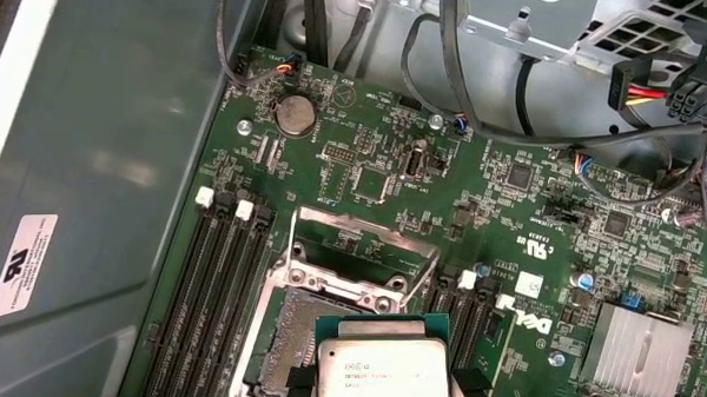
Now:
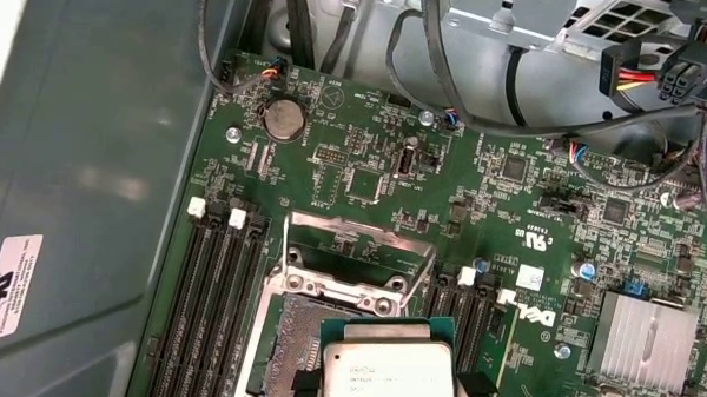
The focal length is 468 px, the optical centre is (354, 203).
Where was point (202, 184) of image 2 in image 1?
[210, 174]
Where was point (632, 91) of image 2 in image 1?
[640, 106]
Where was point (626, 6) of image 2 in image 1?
[639, 22]
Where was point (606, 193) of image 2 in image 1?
[608, 206]
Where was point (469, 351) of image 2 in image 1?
[465, 354]
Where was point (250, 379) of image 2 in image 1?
[247, 370]
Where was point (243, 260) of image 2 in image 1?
[247, 252]
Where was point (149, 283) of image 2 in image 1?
[152, 269]
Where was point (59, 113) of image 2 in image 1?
[81, 97]
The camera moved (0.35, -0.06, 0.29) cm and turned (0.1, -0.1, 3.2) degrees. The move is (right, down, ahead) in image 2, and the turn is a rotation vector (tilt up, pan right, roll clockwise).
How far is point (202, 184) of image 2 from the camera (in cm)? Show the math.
Match in image 1: (210, 174)
Lens distortion: small
Corrected for the turn = (210, 174) rotated by (-0.1, 0.1, -3.2) degrees = (210, 183)
Shift in x = 210 - 202 = 8 px, too small to triangulate
Estimated depth ≈ 24.1 cm
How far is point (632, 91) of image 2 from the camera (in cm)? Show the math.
Match in image 1: (640, 106)
Lens distortion: small
Corrected for the turn = (640, 106) rotated by (-0.1, 0.1, -3.2) degrees = (635, 91)
Shift in x = 635 - 632 = 3 px, too small to triangulate
Estimated depth ≈ 25.4 cm
